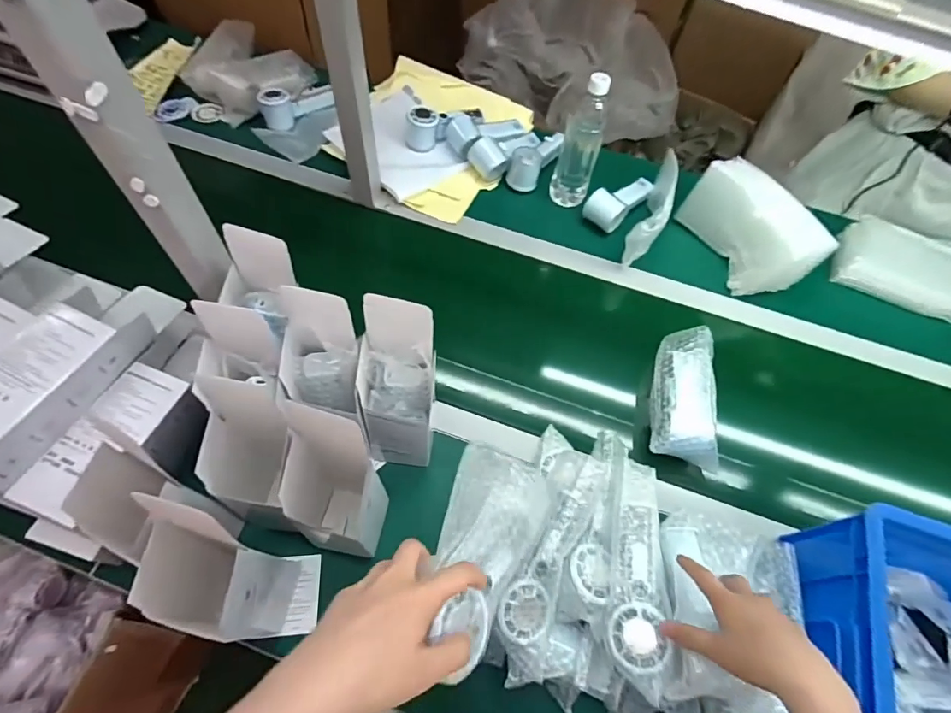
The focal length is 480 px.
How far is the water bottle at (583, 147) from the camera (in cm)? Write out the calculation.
Opposite edges: (600, 71), (564, 207)
Real size ≈ 23.4 cm
Size in pixels = √((600 - 564)² + (207 - 71)²) = 141 px
Depth = focal length · real size / size in pixels = 480 · 23.4 / 141 = 79.7 cm
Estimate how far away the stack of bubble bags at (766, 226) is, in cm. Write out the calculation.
Opposite edges: (707, 167), (804, 277)
Real size ≈ 23.8 cm
Size in pixels = √((804 - 707)² + (277 - 167)²) = 147 px
Depth = focal length · real size / size in pixels = 480 · 23.8 / 147 = 77.7 cm
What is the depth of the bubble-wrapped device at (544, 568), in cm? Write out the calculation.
Opposite edges: (580, 453), (507, 686)
Real size ≈ 24.4 cm
Size in pixels = √((580 - 507)² + (686 - 453)²) = 244 px
Depth = focal length · real size / size in pixels = 480 · 24.4 / 244 = 48.0 cm
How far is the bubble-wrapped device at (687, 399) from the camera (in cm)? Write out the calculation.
Opposite edges: (701, 325), (704, 471)
Real size ≈ 20.4 cm
Size in pixels = √((704 - 701)² + (471 - 325)²) = 146 px
Depth = focal length · real size / size in pixels = 480 · 20.4 / 146 = 67.1 cm
